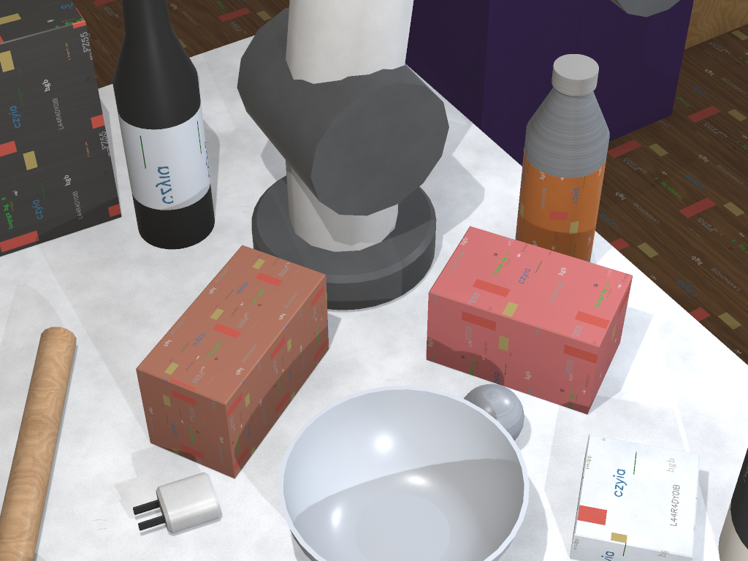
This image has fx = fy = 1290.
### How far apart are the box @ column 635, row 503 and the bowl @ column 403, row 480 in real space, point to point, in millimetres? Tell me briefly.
That's roughly 146 mm.

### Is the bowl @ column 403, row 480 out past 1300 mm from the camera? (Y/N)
N.

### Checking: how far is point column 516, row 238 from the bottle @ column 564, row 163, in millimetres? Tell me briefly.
Close to 97 mm.

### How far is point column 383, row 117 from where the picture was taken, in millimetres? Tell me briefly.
The camera is 839 mm from point column 383, row 117.

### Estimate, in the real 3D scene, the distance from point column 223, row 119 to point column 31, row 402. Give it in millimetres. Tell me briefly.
About 353 mm, straight-line.

